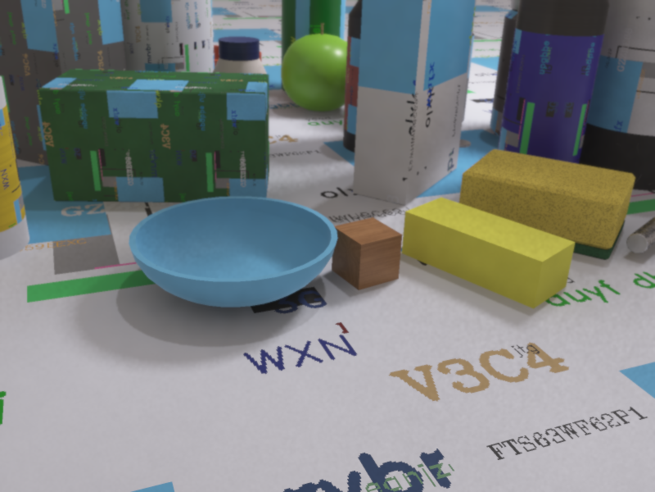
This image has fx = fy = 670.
The box at (155, 135) has a depth from the camera of 41.3 cm.
The bowl at (233, 249) has a depth from the camera of 36.2 cm.
The block at (367, 253) has a depth from the camera of 32.9 cm.
The point at (605, 425) has a depth from the camera of 24.8 cm.
The point at (467, 196) has a depth from the camera of 40.3 cm.
The point at (368, 64) has a depth from the camera of 41.8 cm.
